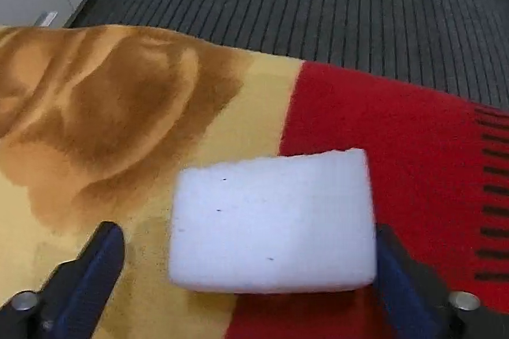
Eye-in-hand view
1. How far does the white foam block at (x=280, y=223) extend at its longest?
57 millimeters.
